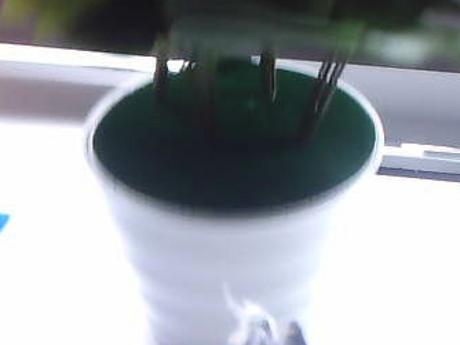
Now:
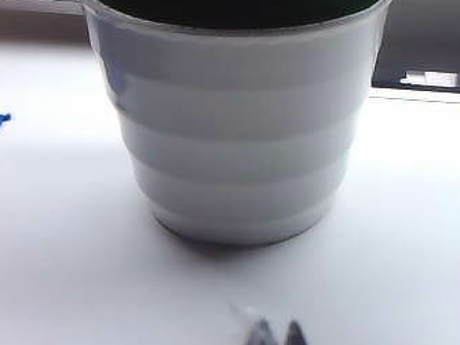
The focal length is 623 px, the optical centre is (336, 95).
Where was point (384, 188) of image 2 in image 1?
[374, 300]
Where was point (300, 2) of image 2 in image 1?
[294, 159]
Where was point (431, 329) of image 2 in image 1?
out of view
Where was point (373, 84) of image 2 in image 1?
hidden
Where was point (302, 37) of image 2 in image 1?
[294, 217]
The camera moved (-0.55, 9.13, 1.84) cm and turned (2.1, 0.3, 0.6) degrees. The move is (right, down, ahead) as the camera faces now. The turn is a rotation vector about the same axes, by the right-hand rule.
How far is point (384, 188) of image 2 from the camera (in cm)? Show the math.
In image 1: (374, 300)
Lens distortion: small
Corrected for the turn = (374, 300) rotated by (-2.1, -0.3, -0.6) degrees = (373, 325)
Disparity in y = 325 − 188 = 137 px
Pixels from centre = 325 − 95 = 230 px
Depth = (focal length × move down − pixels from centre × move ahead) / disparity = (623 × 9.13 − 230 × 1.84) / 137 = (5687.99 − 423.2) / 137 = 5264.79 / 137 = 38.4 cm
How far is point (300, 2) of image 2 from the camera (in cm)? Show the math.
In image 1: (294, 159)
Lens distortion: small
Corrected for the turn = (294, 159) rotated by (-2.1, -0.3, -0.6) degrees = (291, 183)
Disparity in y = 183 − 2 = 181 px
Pixels from centre = 183 − 95 = 88 px
Depth = (focal length × move down − pixels from centre × move ahead) / disparity = (623 × 9.13 − 88 × 1.84) / 181 = (5687.99 − 161.92) / 181 = 5526.07 / 181 = 30.5 cm
